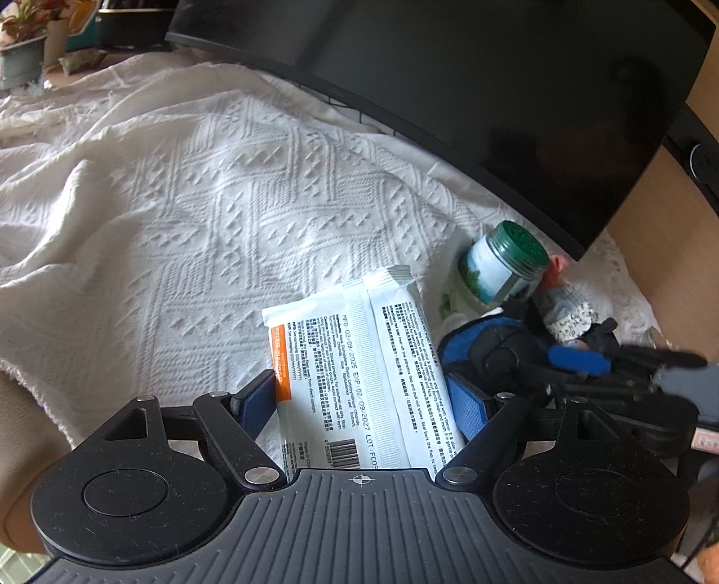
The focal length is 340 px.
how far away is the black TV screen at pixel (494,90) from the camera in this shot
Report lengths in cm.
29.4 centimeters.

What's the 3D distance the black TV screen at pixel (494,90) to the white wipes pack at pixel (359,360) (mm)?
330 millimeters.

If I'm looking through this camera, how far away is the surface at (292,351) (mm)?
136 millimeters.

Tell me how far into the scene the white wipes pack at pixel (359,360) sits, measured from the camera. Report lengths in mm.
132 millimeters.

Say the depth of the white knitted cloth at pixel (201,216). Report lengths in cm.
25.8 centimeters.

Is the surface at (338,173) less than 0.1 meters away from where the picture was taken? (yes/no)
No.

